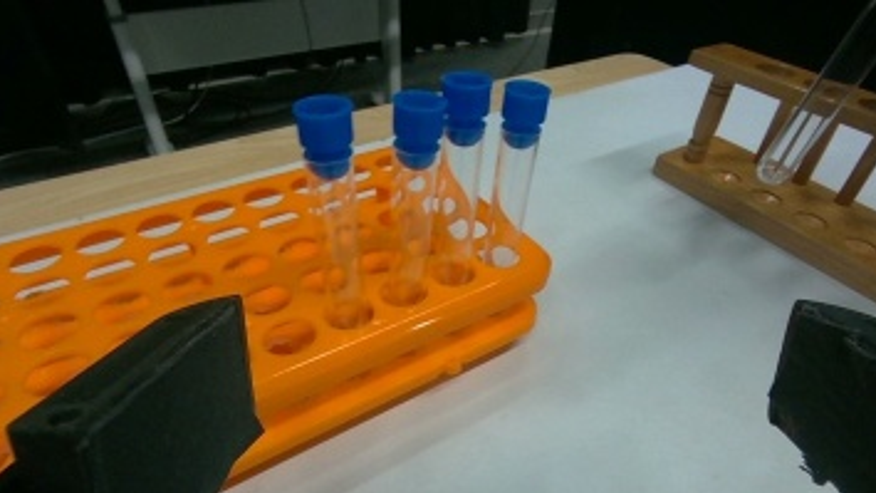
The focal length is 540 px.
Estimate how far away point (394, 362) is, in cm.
20.6
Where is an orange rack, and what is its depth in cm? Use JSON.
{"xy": [45, 296], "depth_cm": 19.4}
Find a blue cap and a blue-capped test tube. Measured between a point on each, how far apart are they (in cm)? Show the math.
Blue cap: pixel (419, 105), depth: about 15.9 cm
Blue-capped test tube: pixel (322, 112), depth: about 15.1 cm
Offset across the image: about 2.7 cm
Depth offset = 15.9 - 15.1 = 0.8 cm
Straight-line distance = sqrt(offset across the image^2 + depth offset^2) = sqrt(2.7^2 + 0.8^2) = 2.8 cm
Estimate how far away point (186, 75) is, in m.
1.850
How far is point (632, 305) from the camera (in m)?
0.277
